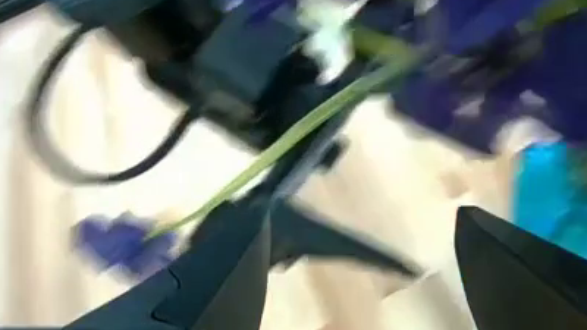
Depth to point <68, 225>, please. Answer in a sentence. -> Point <68, 225> appears at a camera distance of 452 mm.
Depth to point <417, 299>, please. Answer in a sentence. -> Point <417, 299> appears at a camera distance of 323 mm.
Depth to point <291, 276>, please. Answer in a sentence. -> Point <291, 276> appears at a camera distance of 360 mm.
Depth to point <345, 159>, please. Answer in a sentence. -> Point <345, 159> appears at a camera distance of 397 mm.
Depth to point <16, 21>, please. Answer in a sentence. -> Point <16, 21> appears at a camera distance of 668 mm.
Depth to point <241, 248>, please. Answer in a sentence. -> Point <241, 248> appears at a camera distance of 83 mm.
Checking: how far is point <345, 159> from point <291, 276>? Answer in a sentence. -> The distance of point <345, 159> from point <291, 276> is about 105 mm.
